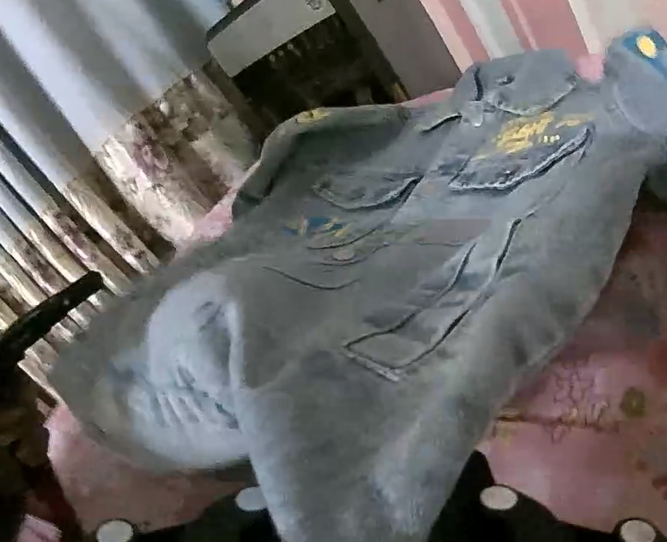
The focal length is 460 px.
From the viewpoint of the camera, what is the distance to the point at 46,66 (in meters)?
0.81

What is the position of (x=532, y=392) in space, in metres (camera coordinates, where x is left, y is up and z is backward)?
(-0.098, -0.060, -0.209)

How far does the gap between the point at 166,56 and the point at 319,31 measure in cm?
46.7

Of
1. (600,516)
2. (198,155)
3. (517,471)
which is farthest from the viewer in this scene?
(198,155)

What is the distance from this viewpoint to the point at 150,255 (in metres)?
0.99

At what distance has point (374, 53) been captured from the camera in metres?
0.82

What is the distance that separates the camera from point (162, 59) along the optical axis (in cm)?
103.2

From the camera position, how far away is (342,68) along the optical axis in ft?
2.83

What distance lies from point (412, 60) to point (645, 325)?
86.7 cm

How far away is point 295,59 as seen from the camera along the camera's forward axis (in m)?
0.89

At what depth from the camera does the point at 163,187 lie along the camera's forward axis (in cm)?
96.2

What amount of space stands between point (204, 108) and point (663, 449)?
1147 mm

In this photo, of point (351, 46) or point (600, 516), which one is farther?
point (351, 46)

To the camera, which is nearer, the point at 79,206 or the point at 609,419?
the point at 609,419

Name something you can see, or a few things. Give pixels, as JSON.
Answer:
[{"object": "jacket", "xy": [417, 263]}]

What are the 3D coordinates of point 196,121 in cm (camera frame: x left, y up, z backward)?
(33.8, 36.5, -106.0)

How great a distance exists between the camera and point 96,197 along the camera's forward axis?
91.0 centimetres

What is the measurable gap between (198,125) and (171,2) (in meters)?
0.39
